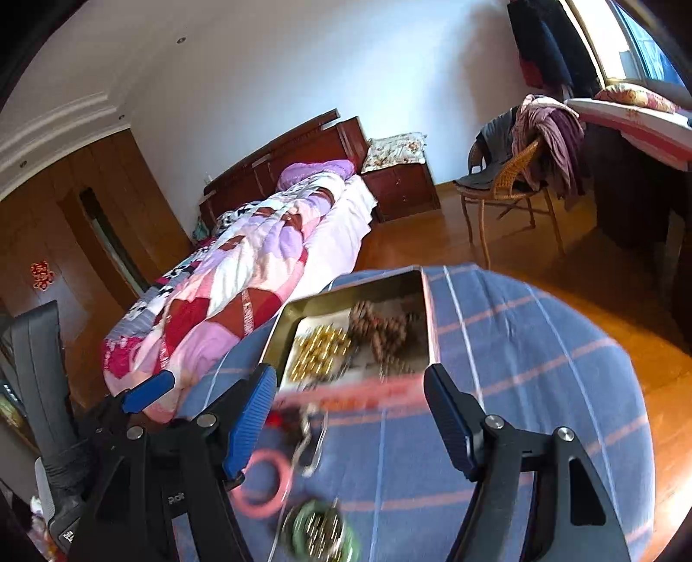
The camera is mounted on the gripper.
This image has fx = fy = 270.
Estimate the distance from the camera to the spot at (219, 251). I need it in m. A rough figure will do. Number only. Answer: 1.2
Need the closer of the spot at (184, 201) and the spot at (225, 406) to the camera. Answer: spot at (225, 406)
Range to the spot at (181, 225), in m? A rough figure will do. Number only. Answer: 3.1
